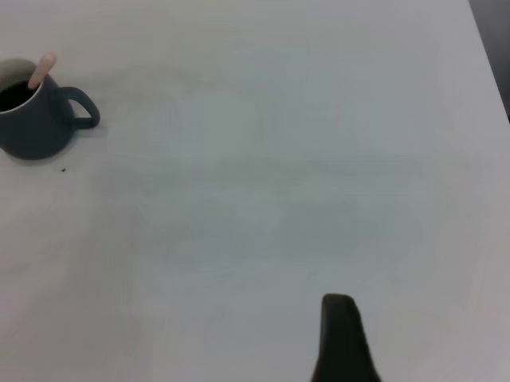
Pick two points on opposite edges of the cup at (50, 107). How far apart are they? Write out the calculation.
Actual size ≈ 9.4 cm
Endpoints: (50, 76), (50, 156)
Size in the image = 156 - 76 = 80 px
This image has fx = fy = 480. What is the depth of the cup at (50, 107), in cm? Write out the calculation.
Distance from the camera = focal length × actual size / size in the image = 480 × 9.4 / 80 = 56.4 cm
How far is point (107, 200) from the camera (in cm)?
53.6
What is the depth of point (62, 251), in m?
0.51
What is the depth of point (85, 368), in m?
0.45
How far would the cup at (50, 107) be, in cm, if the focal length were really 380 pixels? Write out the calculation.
Distance from the camera = focal length × actual size / size in the image = 380 × 9.4 / 80 = 44.6 cm
